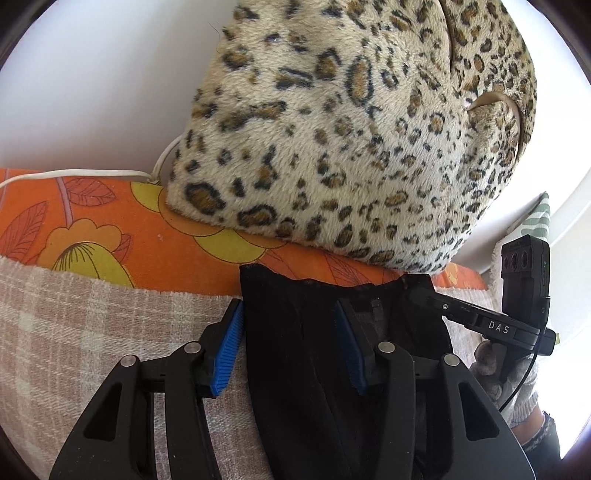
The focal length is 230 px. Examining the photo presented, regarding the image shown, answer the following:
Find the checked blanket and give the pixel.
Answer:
[74,314]

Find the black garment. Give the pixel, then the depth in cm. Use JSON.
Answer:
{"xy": [296, 369], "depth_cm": 10.1}

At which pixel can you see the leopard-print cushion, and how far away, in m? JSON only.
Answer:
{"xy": [351, 129], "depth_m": 0.131}

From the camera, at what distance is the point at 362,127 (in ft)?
0.431

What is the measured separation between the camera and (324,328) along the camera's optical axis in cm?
13.5

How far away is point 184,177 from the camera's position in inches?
4.89

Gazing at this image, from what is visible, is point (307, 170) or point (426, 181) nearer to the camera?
point (307, 170)

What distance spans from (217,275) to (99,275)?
0.074 m

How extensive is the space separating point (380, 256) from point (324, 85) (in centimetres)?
15.5

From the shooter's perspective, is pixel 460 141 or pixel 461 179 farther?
pixel 461 179

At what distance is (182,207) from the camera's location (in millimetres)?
136

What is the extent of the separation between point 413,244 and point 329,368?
0.156m

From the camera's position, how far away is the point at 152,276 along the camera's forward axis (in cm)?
11.2

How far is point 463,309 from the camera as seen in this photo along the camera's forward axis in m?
0.147

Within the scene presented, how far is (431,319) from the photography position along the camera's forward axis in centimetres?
17.7

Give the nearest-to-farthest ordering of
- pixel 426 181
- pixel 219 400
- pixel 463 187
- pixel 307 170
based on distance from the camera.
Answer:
pixel 219 400
pixel 307 170
pixel 426 181
pixel 463 187

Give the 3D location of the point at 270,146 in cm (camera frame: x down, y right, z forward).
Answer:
(-5.8, -1.2, 12.5)

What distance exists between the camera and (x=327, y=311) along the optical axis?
0.482ft

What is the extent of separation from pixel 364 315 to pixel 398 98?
163 millimetres

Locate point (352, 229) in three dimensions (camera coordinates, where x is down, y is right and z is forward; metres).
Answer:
(-0.012, 0.049, 0.176)
